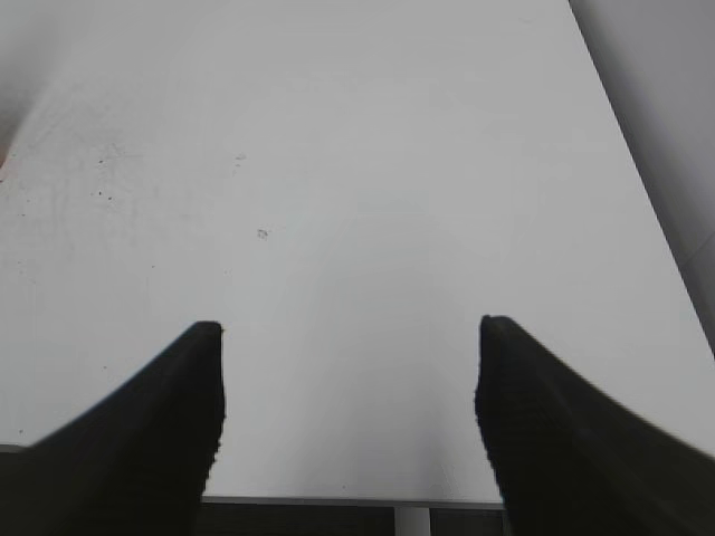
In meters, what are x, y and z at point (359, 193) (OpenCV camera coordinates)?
(-0.001, -0.044, 0.440)

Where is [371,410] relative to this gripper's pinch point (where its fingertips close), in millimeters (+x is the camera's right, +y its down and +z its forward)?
(8, 74, 215)

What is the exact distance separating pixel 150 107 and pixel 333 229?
0.685ft

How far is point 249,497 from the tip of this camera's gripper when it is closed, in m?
0.222

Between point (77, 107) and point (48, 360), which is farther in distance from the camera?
point (77, 107)

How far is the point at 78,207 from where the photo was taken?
0.414 metres

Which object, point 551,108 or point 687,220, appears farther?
point 551,108

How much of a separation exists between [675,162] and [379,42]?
30.4cm

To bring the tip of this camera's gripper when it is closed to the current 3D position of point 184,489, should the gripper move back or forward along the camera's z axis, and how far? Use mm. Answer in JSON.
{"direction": "back", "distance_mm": 26}

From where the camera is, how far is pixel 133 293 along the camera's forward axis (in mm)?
373

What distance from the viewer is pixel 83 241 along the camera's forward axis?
395mm

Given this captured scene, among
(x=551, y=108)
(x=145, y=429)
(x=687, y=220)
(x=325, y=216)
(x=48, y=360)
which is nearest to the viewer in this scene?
(x=145, y=429)

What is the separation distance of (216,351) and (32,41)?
1.813 feet

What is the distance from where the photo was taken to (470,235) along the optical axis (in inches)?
16.66

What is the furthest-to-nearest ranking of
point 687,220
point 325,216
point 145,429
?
point 687,220
point 325,216
point 145,429

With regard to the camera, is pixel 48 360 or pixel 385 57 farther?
pixel 385 57

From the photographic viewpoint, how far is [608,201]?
1.488ft

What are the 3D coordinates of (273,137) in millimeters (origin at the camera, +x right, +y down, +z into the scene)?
(-75, -95, 472)

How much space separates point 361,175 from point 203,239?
137 mm

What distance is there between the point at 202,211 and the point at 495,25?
38.5 cm

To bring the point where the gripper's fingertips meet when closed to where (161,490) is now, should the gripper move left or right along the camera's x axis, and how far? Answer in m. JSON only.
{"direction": "left", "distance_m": 0.029}

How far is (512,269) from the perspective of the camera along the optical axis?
1.331 ft

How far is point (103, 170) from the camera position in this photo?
43.8 centimetres

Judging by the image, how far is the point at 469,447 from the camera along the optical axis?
12.89 inches

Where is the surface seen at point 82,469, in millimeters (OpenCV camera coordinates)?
(-34, 27, 68)

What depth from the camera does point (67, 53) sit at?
52.4 centimetres

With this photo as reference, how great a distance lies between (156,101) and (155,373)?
450 mm
